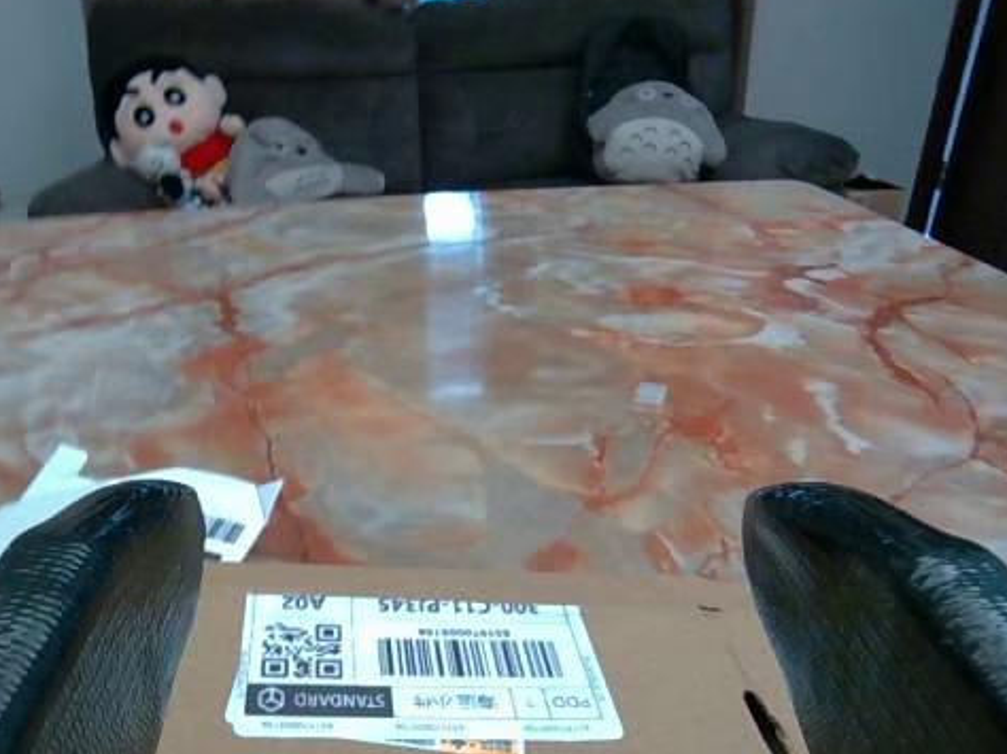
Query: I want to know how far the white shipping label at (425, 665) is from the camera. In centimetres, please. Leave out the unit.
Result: 22.4
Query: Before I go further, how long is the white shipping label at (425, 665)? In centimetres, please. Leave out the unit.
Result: 9.6
